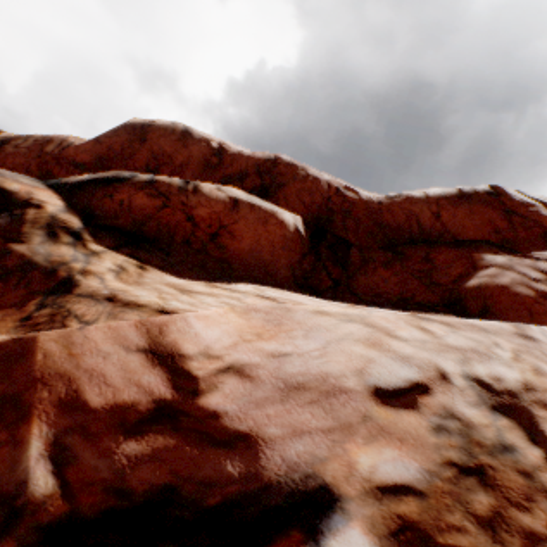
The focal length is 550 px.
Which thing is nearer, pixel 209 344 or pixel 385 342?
pixel 209 344

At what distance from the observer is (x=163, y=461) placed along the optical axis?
3.37m

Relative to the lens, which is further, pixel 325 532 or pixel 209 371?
pixel 209 371

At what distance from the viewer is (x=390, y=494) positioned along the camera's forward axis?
11.0 ft

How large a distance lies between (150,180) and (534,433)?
12852 mm

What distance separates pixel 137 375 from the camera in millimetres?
4103

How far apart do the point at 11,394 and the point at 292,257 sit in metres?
12.4

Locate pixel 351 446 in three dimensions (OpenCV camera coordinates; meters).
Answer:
(0.53, 1.20, 3.75)

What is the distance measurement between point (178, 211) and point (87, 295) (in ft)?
17.9

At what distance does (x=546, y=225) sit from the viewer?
1798 centimetres

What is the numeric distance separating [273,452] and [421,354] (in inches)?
84.6

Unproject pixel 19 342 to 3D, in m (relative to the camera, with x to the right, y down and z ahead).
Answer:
(-1.95, 0.54, 4.15)

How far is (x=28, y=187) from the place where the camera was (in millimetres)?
14441

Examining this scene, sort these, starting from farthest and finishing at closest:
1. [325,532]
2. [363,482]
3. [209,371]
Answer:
[209,371], [363,482], [325,532]

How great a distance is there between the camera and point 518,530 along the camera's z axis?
10.6 ft

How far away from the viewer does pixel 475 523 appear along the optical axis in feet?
10.6

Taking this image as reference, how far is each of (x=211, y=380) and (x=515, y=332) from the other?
11.5ft

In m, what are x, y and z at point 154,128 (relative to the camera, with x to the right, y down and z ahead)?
(-4.27, -5.11, 19.96)

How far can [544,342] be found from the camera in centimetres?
590

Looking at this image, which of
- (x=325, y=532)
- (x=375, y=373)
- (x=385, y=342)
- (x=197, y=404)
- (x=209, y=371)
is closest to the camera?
(x=325, y=532)

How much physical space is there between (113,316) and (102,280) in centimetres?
186

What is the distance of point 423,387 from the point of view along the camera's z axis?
4614 millimetres

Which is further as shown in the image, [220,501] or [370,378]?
[370,378]
